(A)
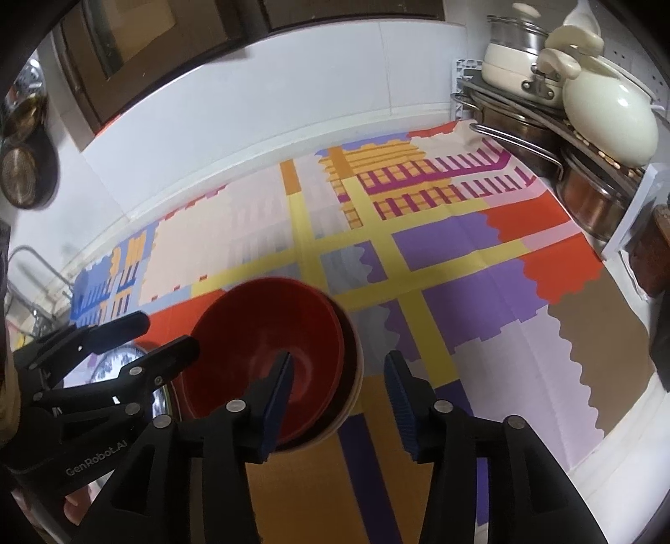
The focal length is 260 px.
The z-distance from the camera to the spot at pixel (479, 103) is 30 cm.
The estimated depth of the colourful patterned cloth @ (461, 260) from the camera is 26 cm.
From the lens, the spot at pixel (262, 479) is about 17 cm away.
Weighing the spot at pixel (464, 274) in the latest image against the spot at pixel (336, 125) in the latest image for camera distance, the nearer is the spot at pixel (464, 274) in the latest image.
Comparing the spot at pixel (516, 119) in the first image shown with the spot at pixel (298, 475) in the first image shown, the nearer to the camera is the spot at pixel (298, 475) in the first image shown.
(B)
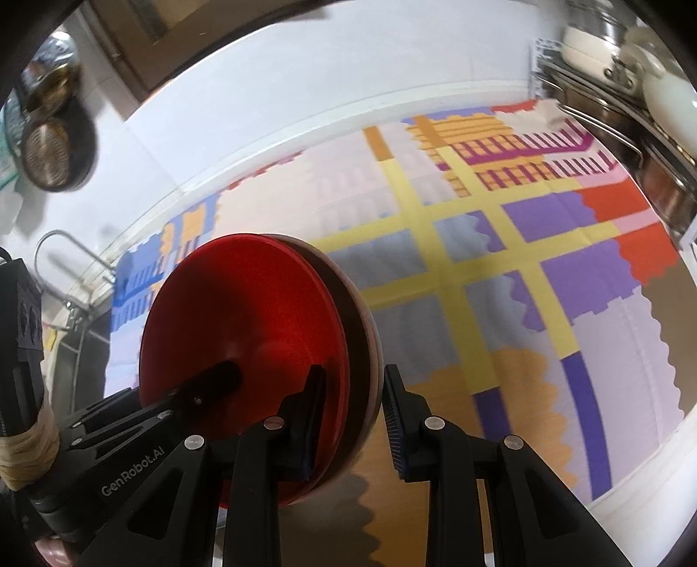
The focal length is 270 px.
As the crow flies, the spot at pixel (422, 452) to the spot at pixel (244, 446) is 5 cm.
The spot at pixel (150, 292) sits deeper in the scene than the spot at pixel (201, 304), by 23 cm.
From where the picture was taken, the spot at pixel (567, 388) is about 16 cm away.
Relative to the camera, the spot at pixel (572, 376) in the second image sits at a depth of 16 cm.
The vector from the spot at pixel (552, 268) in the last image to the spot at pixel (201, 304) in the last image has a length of 29 cm.
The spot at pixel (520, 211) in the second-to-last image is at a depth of 28 cm.
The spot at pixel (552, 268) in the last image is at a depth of 21 cm.
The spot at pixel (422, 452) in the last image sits 7 cm from the camera.
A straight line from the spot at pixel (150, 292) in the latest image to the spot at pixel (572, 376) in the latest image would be 58 cm long.
